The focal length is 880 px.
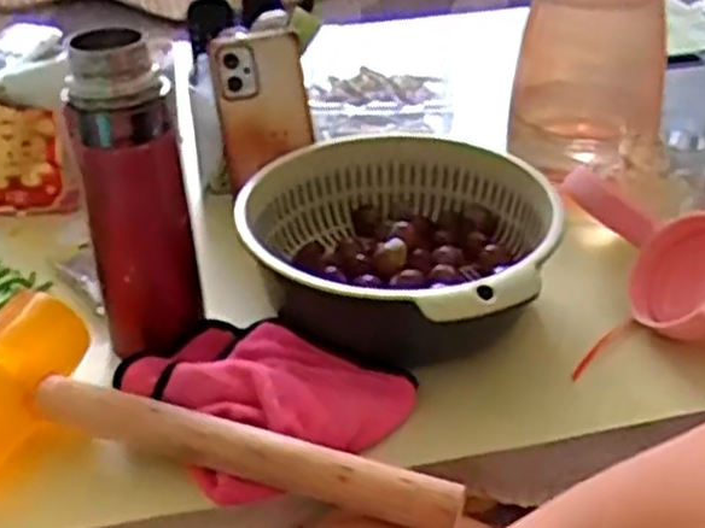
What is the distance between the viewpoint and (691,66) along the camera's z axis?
1.075 m

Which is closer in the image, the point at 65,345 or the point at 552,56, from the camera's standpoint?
the point at 65,345

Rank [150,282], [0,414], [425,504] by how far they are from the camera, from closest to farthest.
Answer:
[425,504], [0,414], [150,282]

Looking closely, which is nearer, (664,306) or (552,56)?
(664,306)

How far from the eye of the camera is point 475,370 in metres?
0.594

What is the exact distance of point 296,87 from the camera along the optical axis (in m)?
0.710

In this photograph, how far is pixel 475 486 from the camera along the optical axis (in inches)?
21.75

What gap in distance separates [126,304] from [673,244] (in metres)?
0.391

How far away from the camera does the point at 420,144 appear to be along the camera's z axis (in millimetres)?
710

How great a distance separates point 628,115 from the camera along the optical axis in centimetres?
82.9

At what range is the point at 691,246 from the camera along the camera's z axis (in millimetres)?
630

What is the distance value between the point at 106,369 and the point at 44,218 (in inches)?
8.32

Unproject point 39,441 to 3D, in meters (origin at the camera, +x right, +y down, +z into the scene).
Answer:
(-0.183, 0.104, 0.512)

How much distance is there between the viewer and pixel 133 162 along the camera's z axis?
0.528 metres

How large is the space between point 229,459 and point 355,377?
10.3 centimetres

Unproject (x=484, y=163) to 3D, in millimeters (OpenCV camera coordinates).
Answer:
(104, -79, 689)

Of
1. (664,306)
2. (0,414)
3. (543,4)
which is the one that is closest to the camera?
(0,414)

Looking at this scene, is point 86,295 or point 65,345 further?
point 86,295

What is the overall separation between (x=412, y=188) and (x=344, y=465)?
1.034 ft

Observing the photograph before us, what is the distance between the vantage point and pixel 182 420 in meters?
0.496

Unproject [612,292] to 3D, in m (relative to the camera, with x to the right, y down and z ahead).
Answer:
(0.202, 0.022, 0.681)

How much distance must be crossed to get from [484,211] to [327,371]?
0.761ft

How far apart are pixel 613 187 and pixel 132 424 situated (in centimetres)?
42.7
